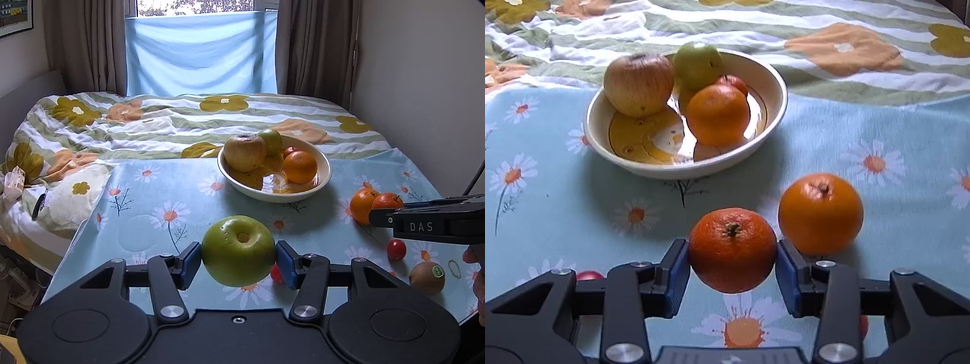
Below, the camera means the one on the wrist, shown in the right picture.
The estimated width of the mandarin located at column 732, row 250 is 3.3 cm.
